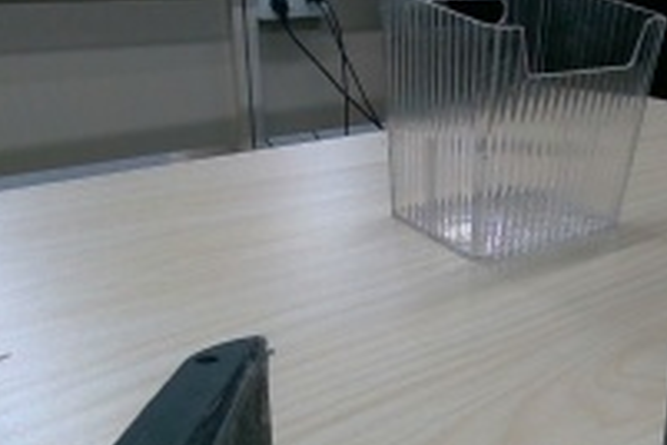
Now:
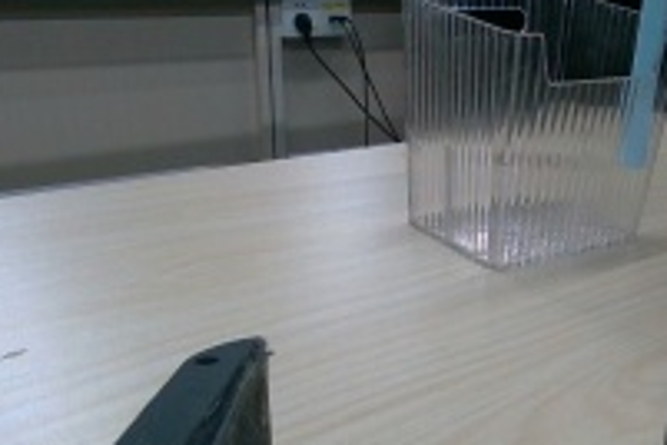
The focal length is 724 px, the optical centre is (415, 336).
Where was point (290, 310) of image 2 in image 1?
[277, 307]
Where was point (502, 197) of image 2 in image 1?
[484, 187]
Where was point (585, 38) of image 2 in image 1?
[564, 26]
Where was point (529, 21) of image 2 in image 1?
[508, 10]
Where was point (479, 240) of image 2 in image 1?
[462, 232]
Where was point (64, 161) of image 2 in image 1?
[39, 148]
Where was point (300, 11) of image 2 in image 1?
out of view
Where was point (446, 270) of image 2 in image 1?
[430, 263]
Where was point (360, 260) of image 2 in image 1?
[343, 254]
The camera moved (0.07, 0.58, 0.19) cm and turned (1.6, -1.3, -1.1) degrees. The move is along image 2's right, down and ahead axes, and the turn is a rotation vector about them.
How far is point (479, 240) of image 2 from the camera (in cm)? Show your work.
Same point in image 1: (462, 232)
Lens distortion: small
Corrected for the turn = (462, 232) rotated by (-1.6, 1.3, 1.1) degrees = (480, 253)
Parallax in y = 253 - 240 = 13 px
Pixels from centre = 253 - 336 = -83 px
Depth = (focal length * move down - pixels from centre * move ahead) / parallax = (724 * 0.58 - (-83) * 0.19) / 13 = (419.92 - (-15.77)) / 13 = 435.69 / 13 = 33.5 cm
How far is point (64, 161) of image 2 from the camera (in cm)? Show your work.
Same point in image 1: (39, 148)
Lens distortion: small
Corrected for the turn = (39, 148) rotated by (-1.6, 1.3, 1.1) degrees = (66, 165)
Parallax in y = 165 - 161 = 4 px, too small to triangulate
Depth by eye: about 140.1 cm
